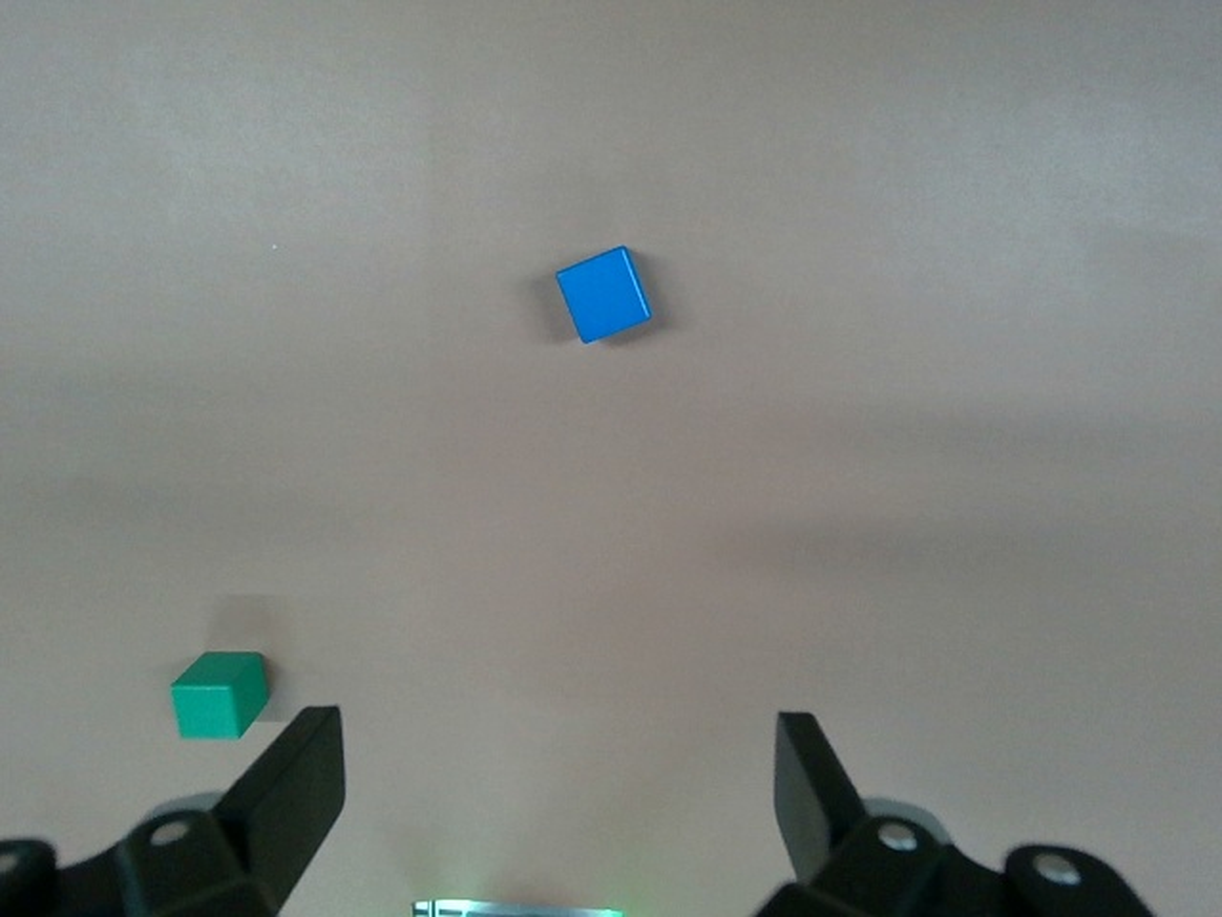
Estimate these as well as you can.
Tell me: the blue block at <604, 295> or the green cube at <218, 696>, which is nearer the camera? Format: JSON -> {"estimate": "blue block"}
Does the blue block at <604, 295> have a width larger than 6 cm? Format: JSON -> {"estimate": false}
